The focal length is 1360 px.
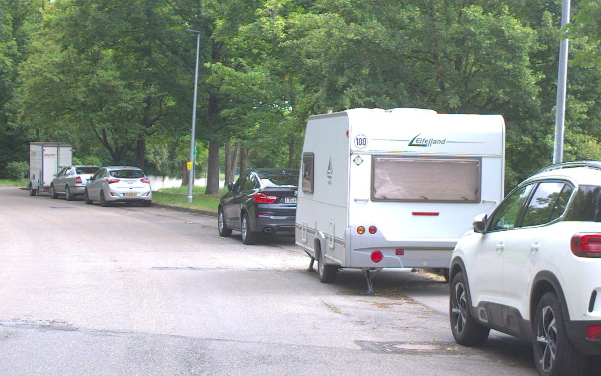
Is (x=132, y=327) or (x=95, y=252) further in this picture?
(x=95, y=252)

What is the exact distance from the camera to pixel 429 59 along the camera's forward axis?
29.2 metres

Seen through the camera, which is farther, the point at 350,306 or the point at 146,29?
the point at 146,29

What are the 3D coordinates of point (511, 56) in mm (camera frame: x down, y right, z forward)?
(-2511, 4070, 26181)

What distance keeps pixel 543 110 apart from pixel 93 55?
96.9 ft

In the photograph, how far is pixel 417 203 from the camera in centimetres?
1789

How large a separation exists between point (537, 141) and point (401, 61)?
3.29 metres

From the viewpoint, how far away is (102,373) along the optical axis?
1059 cm

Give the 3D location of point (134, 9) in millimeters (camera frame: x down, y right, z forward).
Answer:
(-6523, -6123, 49986)

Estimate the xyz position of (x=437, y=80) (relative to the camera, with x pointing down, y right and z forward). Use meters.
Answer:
(-2.31, 2.96, 29.29)

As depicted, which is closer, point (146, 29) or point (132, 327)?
point (132, 327)

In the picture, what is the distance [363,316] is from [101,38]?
37.2 meters

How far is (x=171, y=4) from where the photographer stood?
5122 cm

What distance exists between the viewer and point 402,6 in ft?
100

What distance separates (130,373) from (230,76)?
133 ft

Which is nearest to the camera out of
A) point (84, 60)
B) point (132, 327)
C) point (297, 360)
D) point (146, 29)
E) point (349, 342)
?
point (297, 360)

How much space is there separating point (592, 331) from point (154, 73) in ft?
145

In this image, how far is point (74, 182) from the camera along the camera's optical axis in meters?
56.2

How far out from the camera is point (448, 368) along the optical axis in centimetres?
1140

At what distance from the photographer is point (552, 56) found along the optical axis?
2743 cm

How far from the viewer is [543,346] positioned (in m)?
10.8

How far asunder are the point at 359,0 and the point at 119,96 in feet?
107

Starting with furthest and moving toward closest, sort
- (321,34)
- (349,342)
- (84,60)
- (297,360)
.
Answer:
(84,60), (321,34), (349,342), (297,360)
